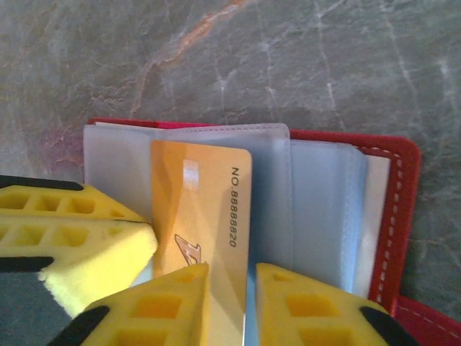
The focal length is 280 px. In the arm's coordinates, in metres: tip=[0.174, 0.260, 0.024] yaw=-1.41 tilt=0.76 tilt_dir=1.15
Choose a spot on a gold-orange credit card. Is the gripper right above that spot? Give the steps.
Gold-orange credit card: pixel (202, 202)
Where the gripper would land: (234, 276)
Offset right in the picture ~ -0.010 m
Offset up in the picture ~ 0.025 m
Picture right, in the arm's axes = (cos(yaw), sin(yaw)) = (cos(-1.41), sin(-1.41)) = (0.160, -0.987)
Picture up, in the arm's axes = (-sin(yaw), cos(yaw)) = (0.987, 0.160)
Move = offset right * picture right + offset up * picture up = -0.010 * (0.160, -0.987) + 0.025 * (0.987, 0.160) = (0.023, 0.014) m
Goal = tip + move = (0.174, 0.260) + (0.023, 0.014) = (0.197, 0.274) m
Distance to move = sqrt(0.023**2 + 0.014**2) = 0.027 m
Lined up (within 0.02 m)? 0.027 >= 0.02, so no
